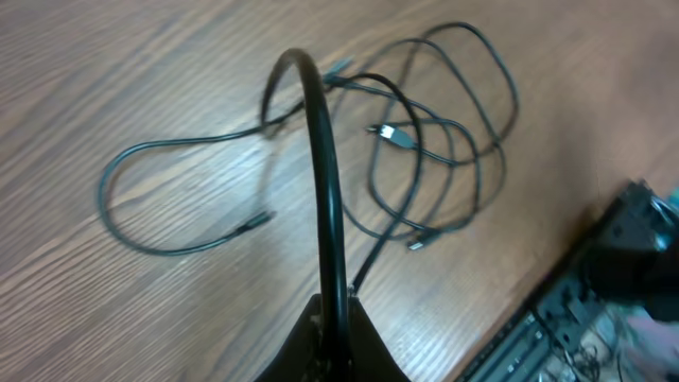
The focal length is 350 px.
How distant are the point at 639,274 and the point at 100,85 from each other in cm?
55.0

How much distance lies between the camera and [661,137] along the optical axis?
1.633ft

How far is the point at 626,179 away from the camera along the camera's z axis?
473 mm

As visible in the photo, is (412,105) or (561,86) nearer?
(412,105)

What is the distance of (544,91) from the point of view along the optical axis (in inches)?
17.88

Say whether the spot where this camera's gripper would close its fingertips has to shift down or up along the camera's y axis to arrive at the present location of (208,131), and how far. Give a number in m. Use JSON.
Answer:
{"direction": "up", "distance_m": 0.094}

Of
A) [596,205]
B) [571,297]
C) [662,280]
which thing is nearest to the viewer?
[662,280]

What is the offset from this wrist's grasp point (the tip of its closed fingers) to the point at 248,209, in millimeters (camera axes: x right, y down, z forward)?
(-91, -16, 249)

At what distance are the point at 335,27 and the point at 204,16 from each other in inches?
5.52

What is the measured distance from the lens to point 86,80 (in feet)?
1.05

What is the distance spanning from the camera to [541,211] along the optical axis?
43.2cm

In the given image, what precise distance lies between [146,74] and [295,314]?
278 mm

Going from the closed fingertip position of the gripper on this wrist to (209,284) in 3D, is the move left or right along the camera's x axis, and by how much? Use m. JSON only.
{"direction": "left", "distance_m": 0.124}

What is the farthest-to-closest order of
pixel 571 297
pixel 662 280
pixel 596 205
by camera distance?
1. pixel 596 205
2. pixel 571 297
3. pixel 662 280

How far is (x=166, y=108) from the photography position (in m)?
0.34

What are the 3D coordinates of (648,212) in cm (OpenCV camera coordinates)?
(40.2, 2.7, 44.4)

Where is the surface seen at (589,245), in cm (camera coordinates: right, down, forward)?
(30.0, 6.5, 41.1)

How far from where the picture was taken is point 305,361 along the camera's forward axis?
0.198 ft

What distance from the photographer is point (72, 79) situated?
12.49 inches

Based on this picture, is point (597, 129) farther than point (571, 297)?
Yes

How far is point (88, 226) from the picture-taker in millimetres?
308

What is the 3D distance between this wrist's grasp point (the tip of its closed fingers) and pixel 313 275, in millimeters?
265

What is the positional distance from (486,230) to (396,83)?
0.20m

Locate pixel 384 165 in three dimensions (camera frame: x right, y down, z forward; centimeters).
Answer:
(4.9, -3.0, 38.6)

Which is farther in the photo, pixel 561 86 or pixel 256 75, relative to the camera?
pixel 561 86

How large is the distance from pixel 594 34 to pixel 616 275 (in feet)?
1.14

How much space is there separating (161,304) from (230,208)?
10.7cm
